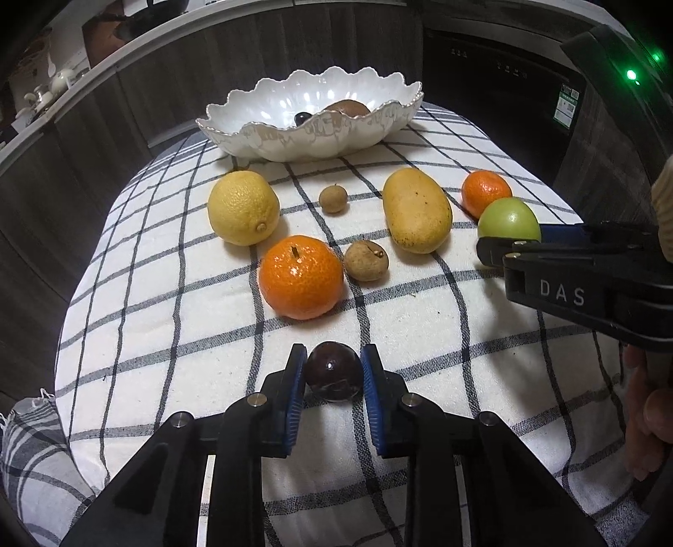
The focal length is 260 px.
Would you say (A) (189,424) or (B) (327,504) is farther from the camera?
(B) (327,504)

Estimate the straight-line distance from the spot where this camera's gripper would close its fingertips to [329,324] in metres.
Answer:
0.02

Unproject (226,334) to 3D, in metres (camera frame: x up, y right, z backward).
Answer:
(-0.030, -0.066, -0.150)

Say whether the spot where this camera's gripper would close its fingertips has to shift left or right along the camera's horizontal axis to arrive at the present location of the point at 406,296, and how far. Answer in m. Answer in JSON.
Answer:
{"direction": "right", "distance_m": 0.046}

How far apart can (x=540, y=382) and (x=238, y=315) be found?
195mm

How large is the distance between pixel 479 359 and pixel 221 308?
0.16 meters

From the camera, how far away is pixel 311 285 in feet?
0.42

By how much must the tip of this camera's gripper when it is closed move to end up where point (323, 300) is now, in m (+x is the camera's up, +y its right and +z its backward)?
(0.028, -0.005, -0.004)

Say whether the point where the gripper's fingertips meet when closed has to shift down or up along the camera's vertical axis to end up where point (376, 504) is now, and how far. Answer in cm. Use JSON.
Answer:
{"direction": "down", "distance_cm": 6.9}

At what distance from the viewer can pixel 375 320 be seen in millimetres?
148

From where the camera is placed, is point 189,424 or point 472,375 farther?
point 472,375

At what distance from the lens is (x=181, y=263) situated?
190mm

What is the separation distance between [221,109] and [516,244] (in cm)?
38.5

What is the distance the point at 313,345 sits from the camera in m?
0.14

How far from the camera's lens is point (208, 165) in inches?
11.44

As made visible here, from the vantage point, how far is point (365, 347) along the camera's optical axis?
114mm

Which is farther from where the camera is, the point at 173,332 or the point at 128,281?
the point at 128,281

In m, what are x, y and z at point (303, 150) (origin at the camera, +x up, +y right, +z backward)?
(0.128, -0.029, -0.220)

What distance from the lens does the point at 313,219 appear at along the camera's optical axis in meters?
0.20

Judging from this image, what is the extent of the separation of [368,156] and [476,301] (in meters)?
0.20

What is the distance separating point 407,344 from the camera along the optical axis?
137 millimetres

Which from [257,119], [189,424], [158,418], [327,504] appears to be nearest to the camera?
[189,424]

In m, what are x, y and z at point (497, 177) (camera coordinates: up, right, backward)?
(0.089, 0.135, -0.168)

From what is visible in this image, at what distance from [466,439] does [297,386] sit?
0.06 metres

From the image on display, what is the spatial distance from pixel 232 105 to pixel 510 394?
17.96 inches

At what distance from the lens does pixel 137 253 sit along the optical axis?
20.7cm

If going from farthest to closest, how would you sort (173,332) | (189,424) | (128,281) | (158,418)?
(128,281)
(173,332)
(158,418)
(189,424)
